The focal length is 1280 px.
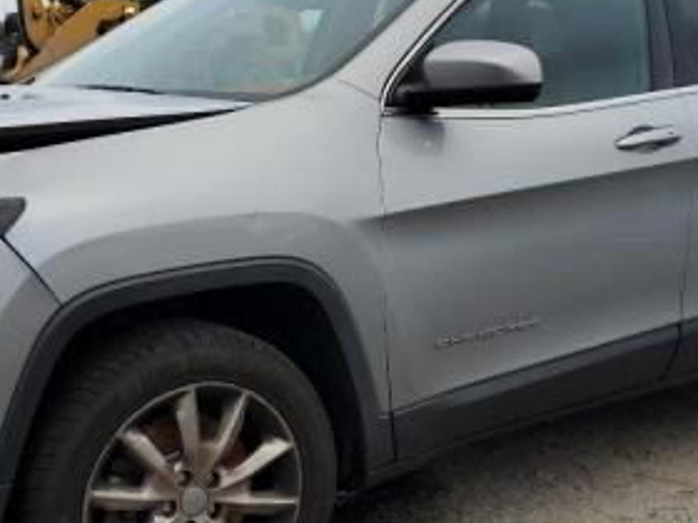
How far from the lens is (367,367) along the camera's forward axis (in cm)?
304

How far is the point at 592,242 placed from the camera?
3501 mm

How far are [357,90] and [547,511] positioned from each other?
1.45m

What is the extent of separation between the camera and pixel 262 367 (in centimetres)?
285

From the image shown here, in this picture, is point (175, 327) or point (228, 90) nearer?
point (175, 327)

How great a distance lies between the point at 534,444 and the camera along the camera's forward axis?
4350 mm

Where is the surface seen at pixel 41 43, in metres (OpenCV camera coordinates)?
(-5.77, -4.08, 23.81)

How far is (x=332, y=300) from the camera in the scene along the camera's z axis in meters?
2.95

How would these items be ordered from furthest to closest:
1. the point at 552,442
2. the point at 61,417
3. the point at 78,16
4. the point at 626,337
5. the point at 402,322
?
the point at 78,16
the point at 552,442
the point at 626,337
the point at 402,322
the point at 61,417

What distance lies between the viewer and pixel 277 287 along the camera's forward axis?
2935mm

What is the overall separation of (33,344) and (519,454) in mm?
2178

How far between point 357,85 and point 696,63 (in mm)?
1315

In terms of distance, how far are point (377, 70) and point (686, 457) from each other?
74.6 inches

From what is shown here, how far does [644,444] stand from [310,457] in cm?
181

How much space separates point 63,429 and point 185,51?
1456mm

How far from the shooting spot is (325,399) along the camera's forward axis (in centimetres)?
312

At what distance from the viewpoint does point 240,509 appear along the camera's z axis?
2.86m

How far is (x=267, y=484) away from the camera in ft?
9.65

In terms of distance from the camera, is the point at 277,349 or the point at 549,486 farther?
the point at 549,486

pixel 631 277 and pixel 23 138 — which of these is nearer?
pixel 23 138

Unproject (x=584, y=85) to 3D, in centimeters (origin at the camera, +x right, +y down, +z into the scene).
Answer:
(66, -49, 361)

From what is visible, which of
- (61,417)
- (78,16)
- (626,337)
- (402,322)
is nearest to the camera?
(61,417)

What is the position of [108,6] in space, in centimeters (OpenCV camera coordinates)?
(-424, -450, 2245)
